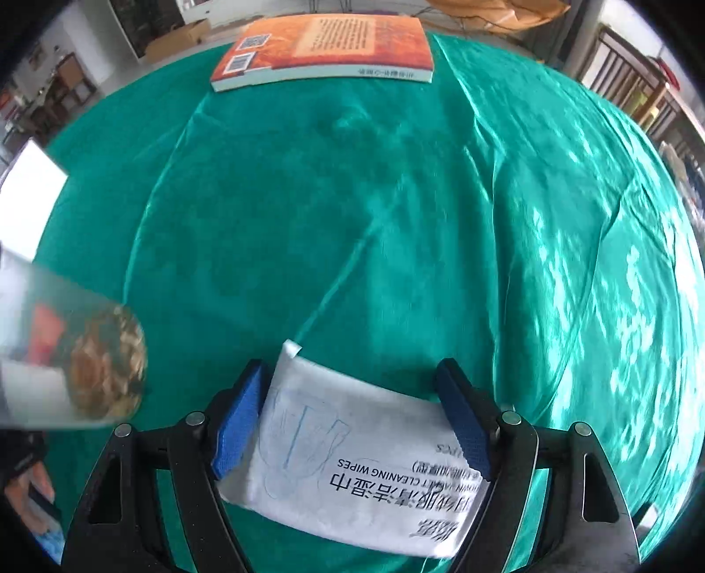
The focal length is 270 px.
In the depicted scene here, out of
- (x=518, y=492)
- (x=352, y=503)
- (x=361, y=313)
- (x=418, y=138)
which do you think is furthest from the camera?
(x=418, y=138)

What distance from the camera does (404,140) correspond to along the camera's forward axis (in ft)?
0.493

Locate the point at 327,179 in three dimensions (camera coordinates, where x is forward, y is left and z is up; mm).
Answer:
(145, 12, 64)

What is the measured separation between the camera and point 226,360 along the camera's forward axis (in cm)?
12.4

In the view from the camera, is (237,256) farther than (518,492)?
Yes

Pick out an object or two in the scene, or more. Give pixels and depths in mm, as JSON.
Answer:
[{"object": "wipes pack", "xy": [353, 459], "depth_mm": 98}]

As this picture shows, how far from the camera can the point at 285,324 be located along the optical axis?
0.128 m

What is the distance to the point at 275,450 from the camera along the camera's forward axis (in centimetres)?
9.9

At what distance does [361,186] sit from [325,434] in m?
0.125

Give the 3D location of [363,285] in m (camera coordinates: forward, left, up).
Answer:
(0.130, -0.007, 0.003)

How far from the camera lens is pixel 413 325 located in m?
0.127

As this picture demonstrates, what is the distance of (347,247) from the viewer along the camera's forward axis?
13.5 centimetres

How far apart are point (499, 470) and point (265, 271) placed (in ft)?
0.422

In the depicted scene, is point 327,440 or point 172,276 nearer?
point 327,440

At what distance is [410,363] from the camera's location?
12.2 cm

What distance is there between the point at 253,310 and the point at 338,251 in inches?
2.03

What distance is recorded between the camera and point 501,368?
12.3 cm

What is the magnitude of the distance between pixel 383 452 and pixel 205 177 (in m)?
0.185
